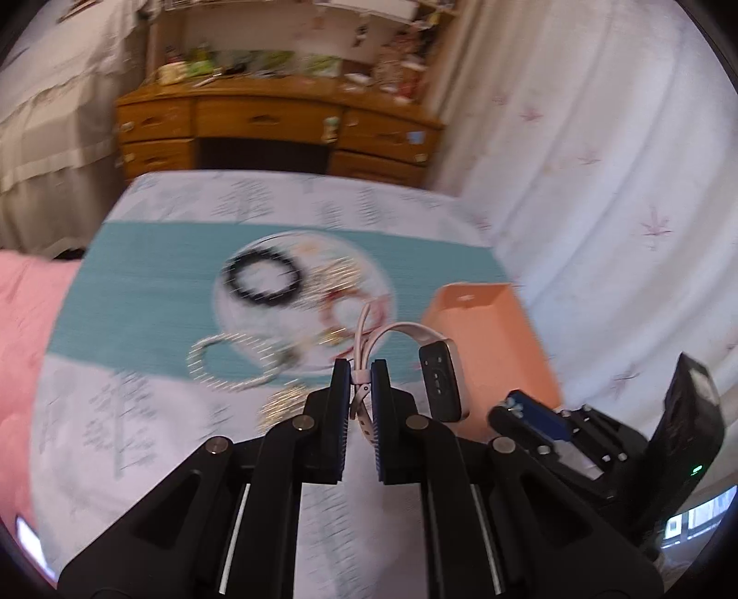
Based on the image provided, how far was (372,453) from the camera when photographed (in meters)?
0.220

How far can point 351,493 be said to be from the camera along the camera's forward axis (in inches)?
7.54

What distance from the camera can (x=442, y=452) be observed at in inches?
2.43

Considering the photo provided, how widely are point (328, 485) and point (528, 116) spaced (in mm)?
769

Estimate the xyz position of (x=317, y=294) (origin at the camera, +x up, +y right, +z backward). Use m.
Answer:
(-0.005, -0.050, -0.319)

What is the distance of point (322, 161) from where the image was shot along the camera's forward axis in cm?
89.4

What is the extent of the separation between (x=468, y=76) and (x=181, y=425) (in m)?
1.087

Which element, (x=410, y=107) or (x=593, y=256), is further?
(x=410, y=107)

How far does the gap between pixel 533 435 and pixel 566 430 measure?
0.036 metres

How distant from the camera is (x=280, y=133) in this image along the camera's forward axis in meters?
0.792

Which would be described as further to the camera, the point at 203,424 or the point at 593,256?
the point at 593,256

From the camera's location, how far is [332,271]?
348 millimetres

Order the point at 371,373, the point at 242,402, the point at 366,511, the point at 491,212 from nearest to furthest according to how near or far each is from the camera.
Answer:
the point at 371,373 → the point at 366,511 → the point at 242,402 → the point at 491,212

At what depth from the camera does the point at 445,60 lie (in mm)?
800

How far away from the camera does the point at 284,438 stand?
7.0 cm

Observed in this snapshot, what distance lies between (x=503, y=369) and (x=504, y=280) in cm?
17.9

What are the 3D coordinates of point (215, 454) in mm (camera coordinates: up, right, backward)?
(-45, -40, -60)
